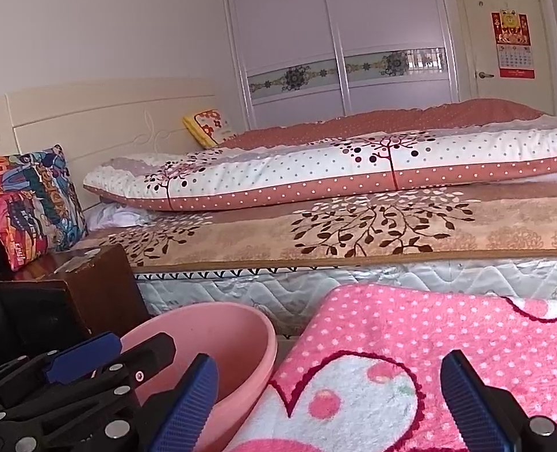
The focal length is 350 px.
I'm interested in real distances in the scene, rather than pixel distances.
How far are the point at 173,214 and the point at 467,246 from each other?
0.860 metres

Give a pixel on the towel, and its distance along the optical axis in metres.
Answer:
(392,420), 0.250 metres

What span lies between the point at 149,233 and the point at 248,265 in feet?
1.354

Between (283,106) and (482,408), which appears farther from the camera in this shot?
(283,106)

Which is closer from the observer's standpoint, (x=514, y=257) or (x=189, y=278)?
(x=514, y=257)

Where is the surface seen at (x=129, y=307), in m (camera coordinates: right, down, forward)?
(-0.344, 0.174, 0.743)

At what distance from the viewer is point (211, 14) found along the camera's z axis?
247.3 centimetres

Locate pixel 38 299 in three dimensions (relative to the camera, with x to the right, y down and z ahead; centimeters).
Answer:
(-55.9, 14.6, 66.7)

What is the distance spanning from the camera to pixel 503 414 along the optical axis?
70 mm

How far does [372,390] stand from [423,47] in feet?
9.122

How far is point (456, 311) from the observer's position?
0.352 metres

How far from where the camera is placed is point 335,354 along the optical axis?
33.8cm

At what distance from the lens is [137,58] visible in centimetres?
167.2

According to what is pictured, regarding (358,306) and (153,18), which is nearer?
(358,306)

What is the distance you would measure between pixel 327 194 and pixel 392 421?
2.126 ft

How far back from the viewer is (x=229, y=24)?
2.743 meters

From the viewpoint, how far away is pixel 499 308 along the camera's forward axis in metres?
0.330

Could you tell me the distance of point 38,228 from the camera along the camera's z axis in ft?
2.964
